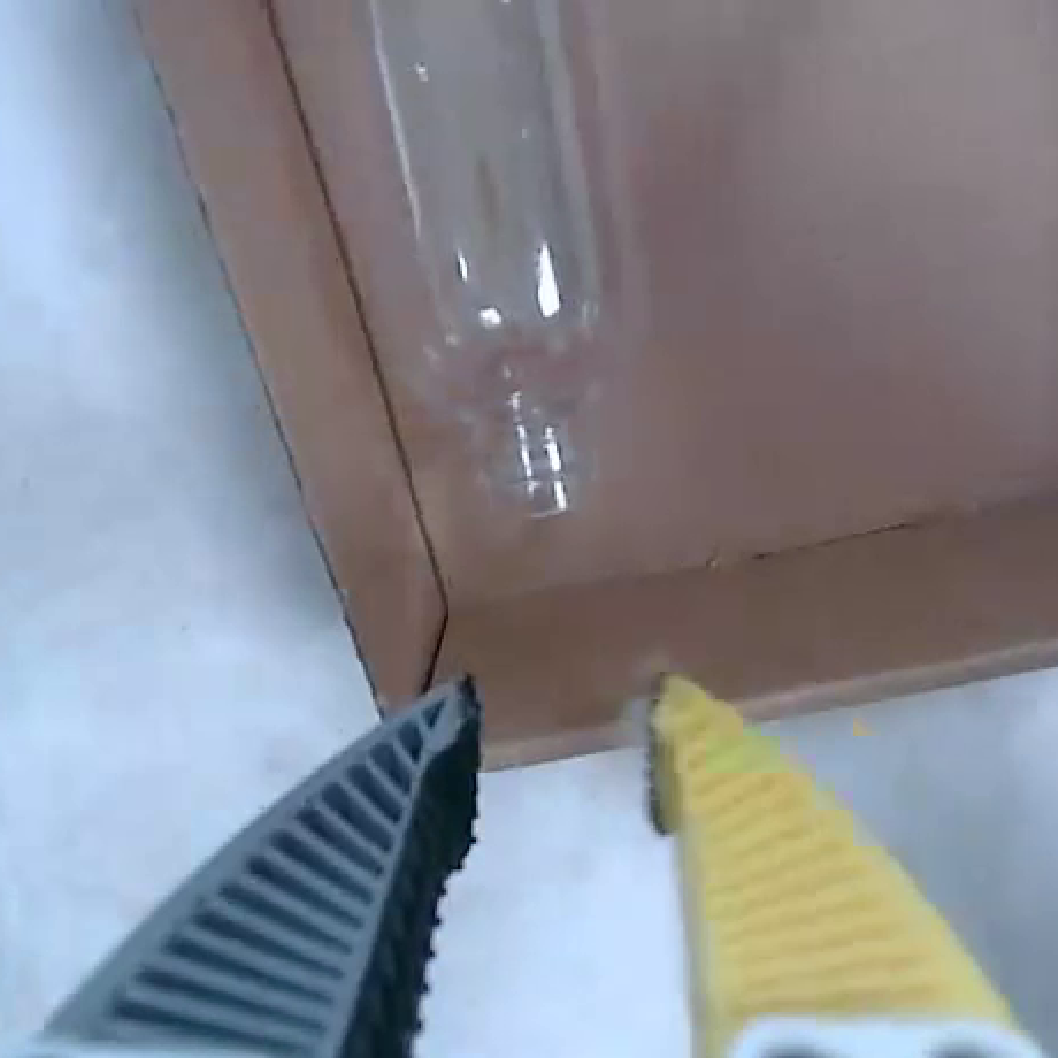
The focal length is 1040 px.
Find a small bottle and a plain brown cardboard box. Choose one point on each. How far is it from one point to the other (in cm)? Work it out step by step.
Small bottle: at (479, 93), depth ≈ 18.1 cm
Plain brown cardboard box: at (944, 419), depth ≈ 19.4 cm
Difference across the image ≈ 10.2 cm
Depth difference = 19.4 - 18.1 = 1.3 cm
Total distance = sqrt(difference across the image^2 + depth difference^2) = sqrt(10.2^2 + 1.3^2) = 10.3 cm
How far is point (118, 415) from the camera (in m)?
0.196
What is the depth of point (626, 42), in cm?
17.9
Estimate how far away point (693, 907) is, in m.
0.097
